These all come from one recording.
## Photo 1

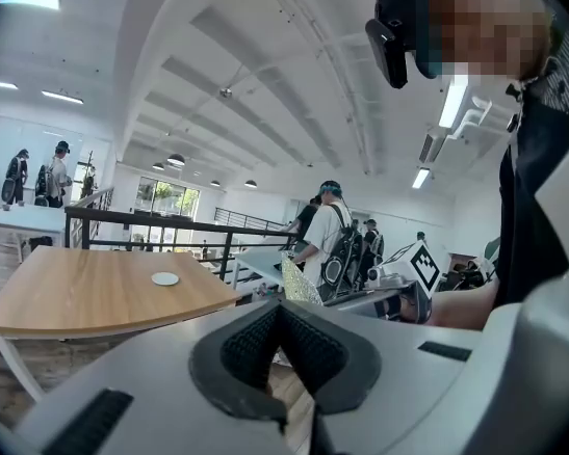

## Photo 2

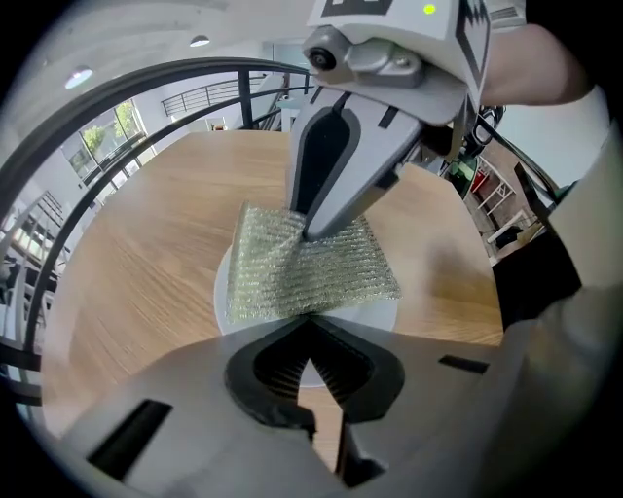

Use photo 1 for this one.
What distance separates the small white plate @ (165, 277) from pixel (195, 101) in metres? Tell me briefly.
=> It comes to 4.3 m.
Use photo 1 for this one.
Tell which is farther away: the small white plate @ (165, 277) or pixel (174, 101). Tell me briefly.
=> Pixel (174, 101) is farther.
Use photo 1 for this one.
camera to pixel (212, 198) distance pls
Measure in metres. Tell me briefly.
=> It's about 7.4 m away.
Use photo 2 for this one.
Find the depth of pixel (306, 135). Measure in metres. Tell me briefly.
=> 0.1 m, roughly.
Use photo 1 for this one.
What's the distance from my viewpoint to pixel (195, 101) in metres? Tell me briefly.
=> Looks like 2.9 m.
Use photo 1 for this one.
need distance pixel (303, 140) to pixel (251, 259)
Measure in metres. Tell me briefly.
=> That's roughly 4.1 m.
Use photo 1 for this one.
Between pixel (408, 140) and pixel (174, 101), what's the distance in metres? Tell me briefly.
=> Around 5.6 m, point to point.
